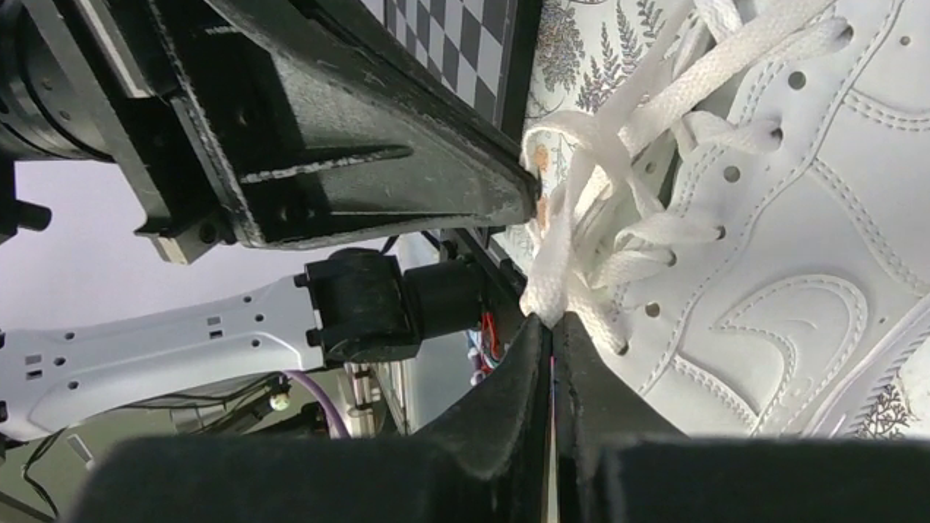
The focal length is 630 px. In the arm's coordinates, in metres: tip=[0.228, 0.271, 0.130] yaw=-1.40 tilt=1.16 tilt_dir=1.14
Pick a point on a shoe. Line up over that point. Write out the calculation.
Shoe: at (850, 135)
Where the gripper would land: (620, 305)
Error right in the image ≈ 0.025 m
Error up in the image ≈ 0.042 m
Image right, in the arm's axes = (cos(yaw), sin(yaw)) = (cos(-1.40), sin(-1.40)) = (0.170, -0.985)
Image up, in the arm's axes = (-sin(yaw), cos(yaw)) = (0.985, 0.170)
Move = error right * image right + error up * image up = 0.025 * (0.170, -0.985) + 0.042 * (0.985, 0.170) = (0.046, -0.017) m
New position = tip + move = (0.228, 0.271) + (0.046, -0.017) = (0.274, 0.254) m
Distance to move = sqrt(0.046^2 + (-0.017)^2) = 0.049 m
Lined up before the move (within 0.02 m)? 0.049 >= 0.02, so no
